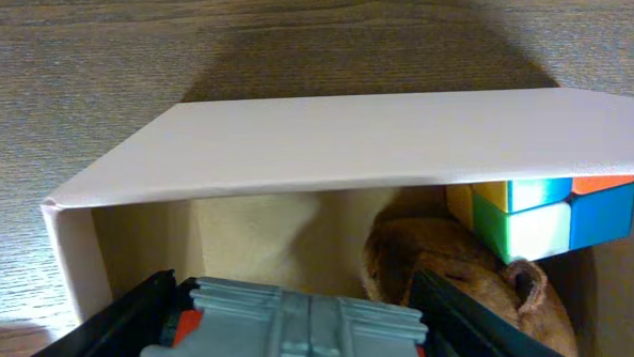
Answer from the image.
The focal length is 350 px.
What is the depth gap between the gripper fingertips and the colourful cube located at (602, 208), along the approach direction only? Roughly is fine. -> 4cm
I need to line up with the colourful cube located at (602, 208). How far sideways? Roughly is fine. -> right 11cm
